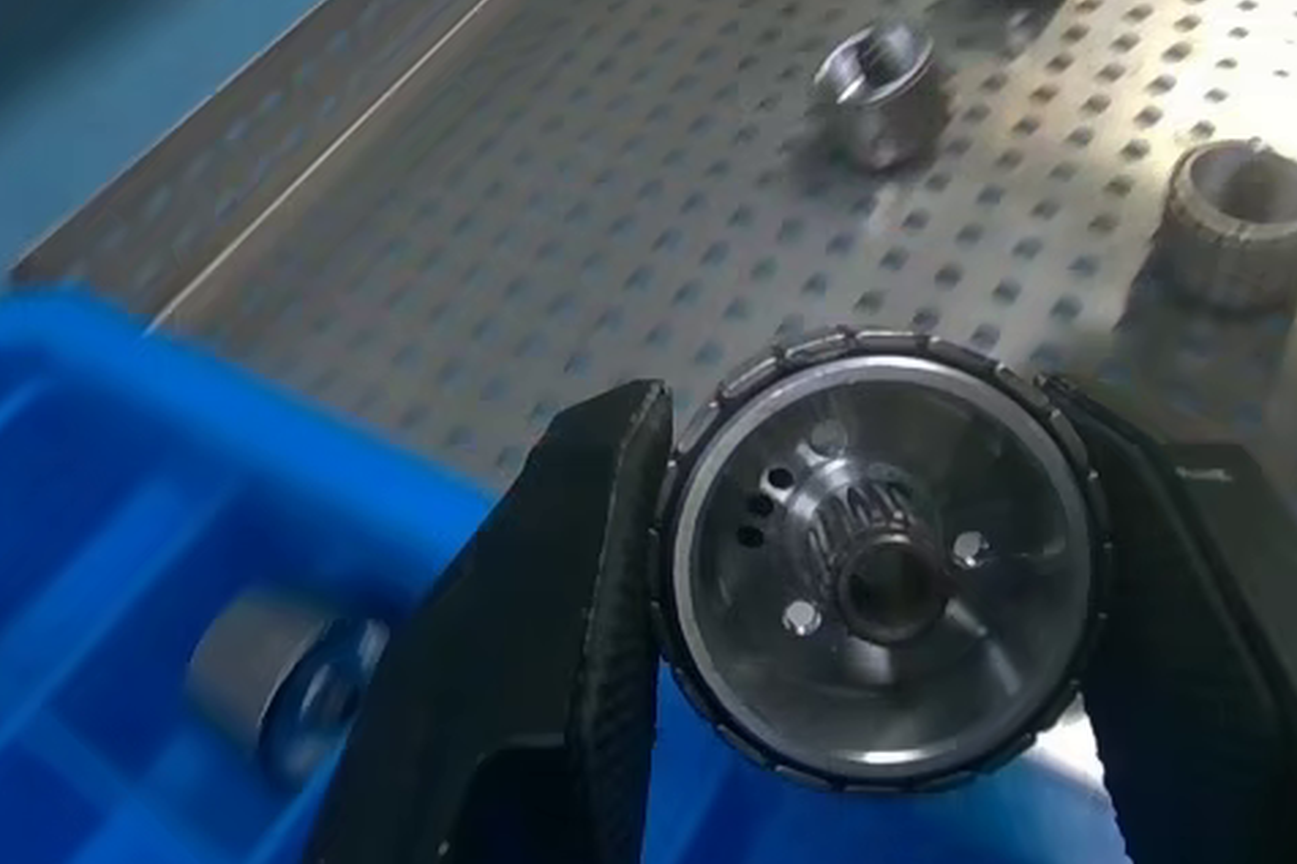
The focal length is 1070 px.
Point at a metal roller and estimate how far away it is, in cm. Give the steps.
Location: (886, 543)
Edge pixels: (870, 789), (894, 334)
Apparent size = √((894 - 870)² + (789 - 334)²) = 456 px
Real size ≈ 3.7 cm
Depth = focal length · real size / apparent size = 1070 · 3.7 / 456 = 8.7 cm
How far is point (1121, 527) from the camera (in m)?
0.084
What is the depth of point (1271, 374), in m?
0.234
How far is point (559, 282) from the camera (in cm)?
28.6
